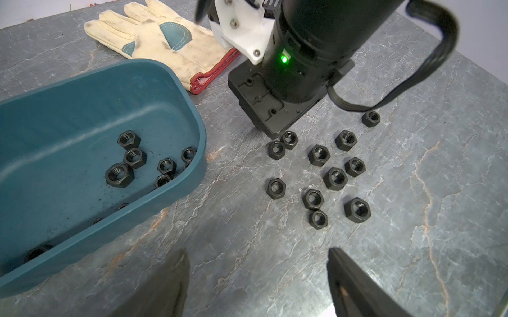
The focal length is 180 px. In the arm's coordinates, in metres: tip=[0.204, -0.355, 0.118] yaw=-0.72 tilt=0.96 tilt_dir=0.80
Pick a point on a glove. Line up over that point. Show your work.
Glove: at (156, 35)
Spot straight below the gripper: (249, 257)
Offset right in the picture ≈ -0.162 m
Offset up in the picture ≈ 0.306 m
Picture right, in the arm's axes = (cos(yaw), sin(yaw)) = (cos(-0.72), sin(-0.72)) = (0.752, -0.659)
Picture up, in the arm's axes = (-sin(yaw), cos(yaw)) = (0.659, 0.752)
Move = offset right × picture right + offset up × picture up = -0.162 × (0.752, -0.659) + 0.306 × (0.659, 0.752) = (0.080, 0.337) m
New position = tip + move = (0.204, -0.355) + (0.080, 0.337) = (0.284, -0.018) m
Distance to move = √(0.080² + 0.337²) = 0.346 m
Lined up before moving (within 0.02 m)? 0.346 ≥ 0.02, so no
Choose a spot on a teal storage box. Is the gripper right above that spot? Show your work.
Teal storage box: at (62, 123)
Spot straight below the gripper: (249, 257)
Offset right in the picture ≈ -0.225 m
Offset up in the picture ≈ 0.130 m
Picture right, in the arm's axes = (cos(yaw), sin(yaw)) = (cos(-0.72), sin(-0.72)) = (0.752, -0.659)
Picture up, in the arm's axes = (-sin(yaw), cos(yaw)) = (0.659, 0.752)
Move = offset right × picture right + offset up × picture up = -0.225 × (0.752, -0.659) + 0.130 × (0.659, 0.752) = (-0.084, 0.246) m
New position = tip + move = (0.204, -0.355) + (-0.084, 0.246) = (0.120, -0.109) m
Distance to move = √((-0.084)² + 0.246²) = 0.260 m
Lined up (within 0.02 m)? 0.260 ≥ 0.02, so no
